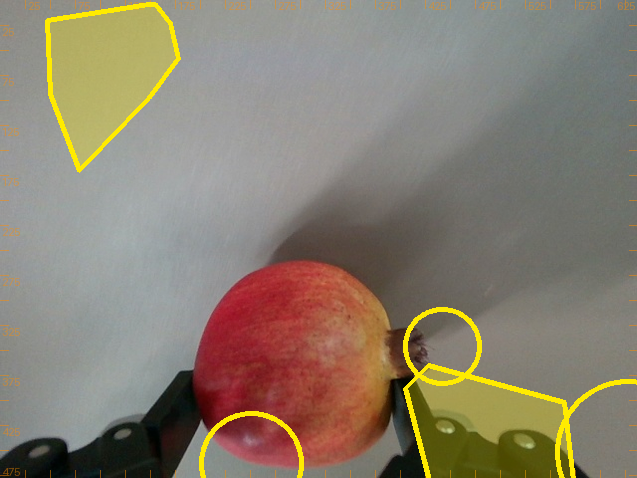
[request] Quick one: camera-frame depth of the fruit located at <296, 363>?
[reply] 12.2 centimeters
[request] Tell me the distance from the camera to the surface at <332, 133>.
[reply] 16.0 centimeters
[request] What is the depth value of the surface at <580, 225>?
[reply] 16.2 centimeters
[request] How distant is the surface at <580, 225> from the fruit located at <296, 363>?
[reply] 13.3 centimeters
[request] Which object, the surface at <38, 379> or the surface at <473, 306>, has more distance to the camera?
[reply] The surface at <38, 379>
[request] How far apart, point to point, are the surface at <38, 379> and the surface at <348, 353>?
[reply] 19.9 centimeters
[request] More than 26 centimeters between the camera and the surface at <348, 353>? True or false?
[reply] False
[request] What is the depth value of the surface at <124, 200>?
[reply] 17.8 centimeters
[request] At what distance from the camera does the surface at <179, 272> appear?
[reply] 18.7 centimeters
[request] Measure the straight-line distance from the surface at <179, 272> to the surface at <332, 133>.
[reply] 9.9 centimeters
